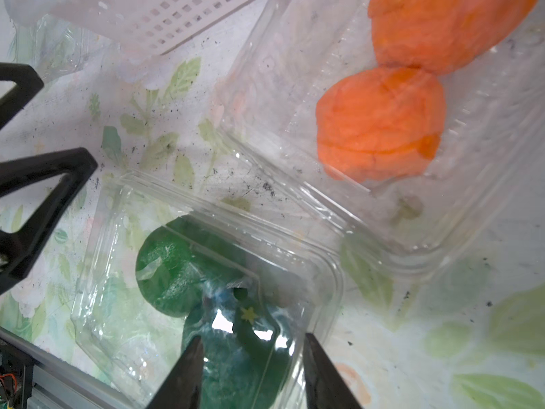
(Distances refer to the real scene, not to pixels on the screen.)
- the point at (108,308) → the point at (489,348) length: 32.5 cm.
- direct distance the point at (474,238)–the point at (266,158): 13.8 cm.
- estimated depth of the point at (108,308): 24.0 cm.
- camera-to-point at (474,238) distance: 14.1 cm.
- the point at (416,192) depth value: 15.2 cm.
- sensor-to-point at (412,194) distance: 15.2 cm.
